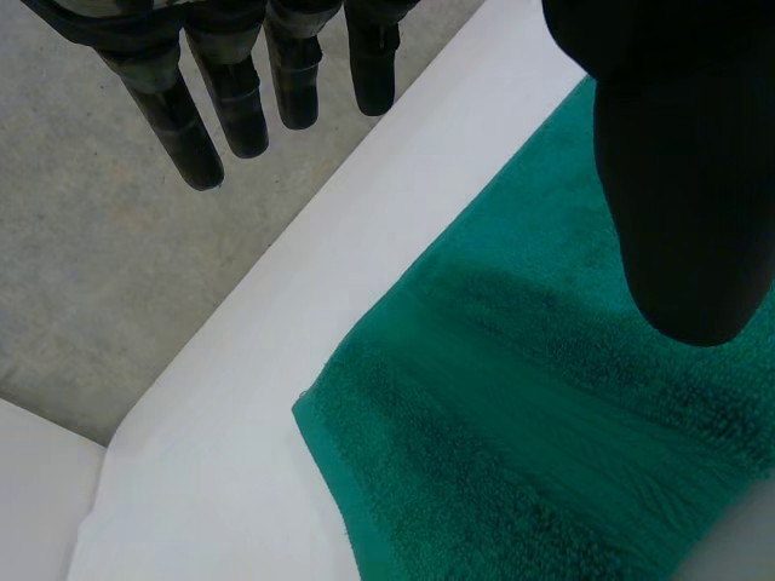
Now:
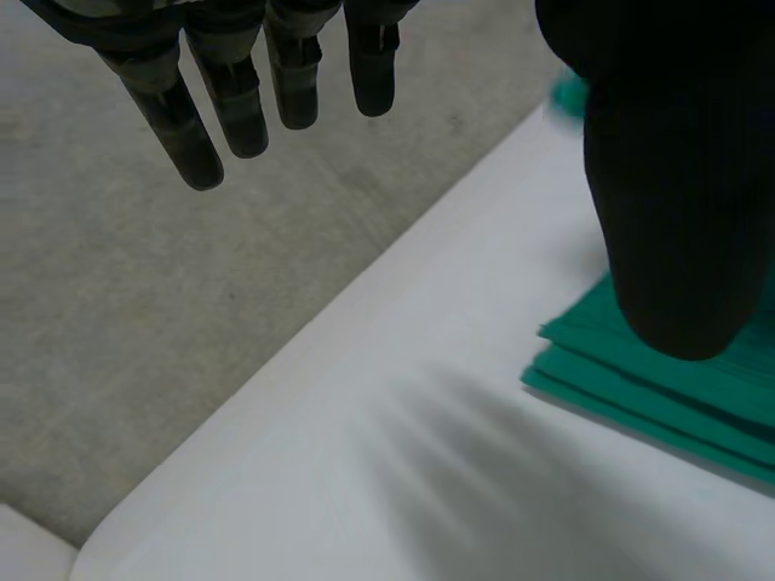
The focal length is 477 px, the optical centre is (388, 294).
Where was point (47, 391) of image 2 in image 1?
[44, 296]
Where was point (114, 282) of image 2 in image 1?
[92, 176]
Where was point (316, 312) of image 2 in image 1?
[311, 197]
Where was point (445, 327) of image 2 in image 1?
[454, 168]
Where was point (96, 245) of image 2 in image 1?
[65, 134]
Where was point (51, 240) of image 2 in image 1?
[14, 131]
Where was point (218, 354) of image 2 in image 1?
[214, 246]
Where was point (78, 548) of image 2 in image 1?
[105, 447]
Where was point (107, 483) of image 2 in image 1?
[121, 384]
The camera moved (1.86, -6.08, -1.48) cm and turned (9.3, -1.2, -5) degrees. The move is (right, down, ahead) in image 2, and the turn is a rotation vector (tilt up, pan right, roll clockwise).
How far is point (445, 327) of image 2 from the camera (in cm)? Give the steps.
Same point in image 1: (454, 168)
Lens distortion: small
With the camera's turn undone = (454, 168) rotated by (-9.3, 1.2, 5) degrees = (469, 254)
Shift in y = 254 - 327 = -73 px
Pixels from centre = 254 - 294 = -40 px
Depth = (focal length · move down - pixels from centre · move ahead) / shift = (477 · (-6.08) - (-40) · (-1.48)) / (-73) = (-2900.16 - 59.2) / (-73) = -2959.36 / (-73) = 40.5 cm
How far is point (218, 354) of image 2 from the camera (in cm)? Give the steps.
Same point in image 1: (214, 246)
Lens distortion: small
With the camera's turn undone = (214, 246) rotated by (-9.3, 1.2, 5) degrees = (228, 309)
Shift in y = 309 - 354 = -45 px
Pixels from centre = 309 - 294 = 15 px
Depth = (focal length · move down - pixels from centre · move ahead) / shift = (477 · (-6.08) - 15 · (-1.48)) / (-45) = (-2900.16 - (-22.2)) / (-45) = -2877.96 / (-45) = 64.0 cm
